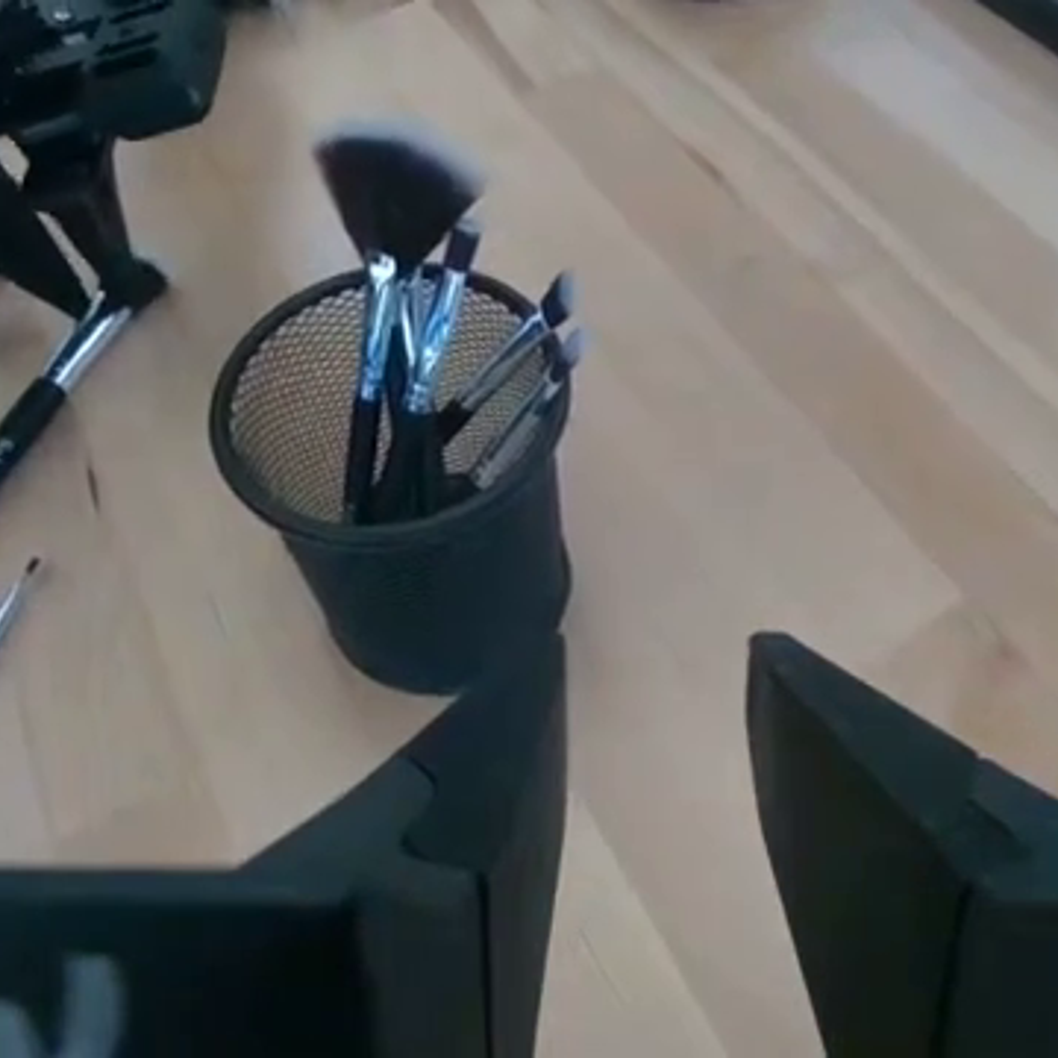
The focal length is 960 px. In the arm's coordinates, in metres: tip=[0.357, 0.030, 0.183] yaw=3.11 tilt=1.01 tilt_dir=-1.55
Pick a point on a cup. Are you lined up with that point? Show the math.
Cup: at (407, 530)
Where the gripper would land if lowered vertically: (685, 1010)
Gap right in the image ≈ -0.058 m
Gap up in the image ≈ 0.082 m
Image right, in the arm's axes = (cos(yaw), sin(yaw)) = (cos(3.11), sin(3.11)) = (-1.000, 0.032)
Image up, in the arm's axes = (-sin(yaw), cos(yaw)) = (-0.032, -1.000)
Move = gap right * image right + gap up * image up = -0.058 * (-1.000, 0.032) + 0.082 * (-0.032, -1.000) = (0.055, -0.084) m
New position = tip + move = (0.357, 0.030) + (0.055, -0.084) = (0.412, -0.054) m
Distance to move = sqrt(0.055^2 + (-0.084)^2) = 0.100 m
Lined up (within 0.02 m)? 0.100 >= 0.02, so no
